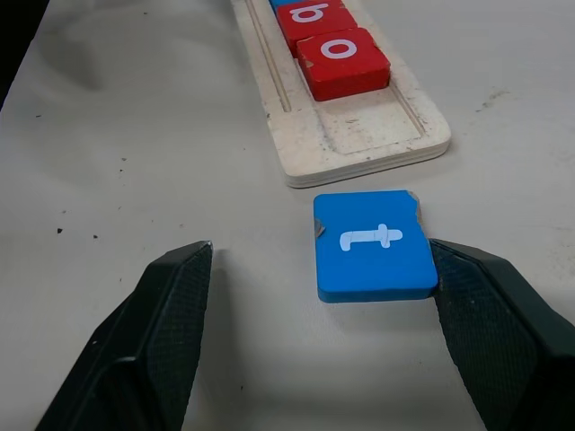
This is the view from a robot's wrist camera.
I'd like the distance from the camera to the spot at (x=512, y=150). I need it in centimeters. Approx. 11.6cm
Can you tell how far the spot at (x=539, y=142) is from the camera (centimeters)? Approx. 11.7cm
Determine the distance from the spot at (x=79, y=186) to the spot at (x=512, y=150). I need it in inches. Approx. 6.0in
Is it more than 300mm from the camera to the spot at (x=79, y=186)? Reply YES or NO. NO
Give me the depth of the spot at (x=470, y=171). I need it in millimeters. Approx. 114mm
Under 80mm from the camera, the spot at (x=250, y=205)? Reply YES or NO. NO
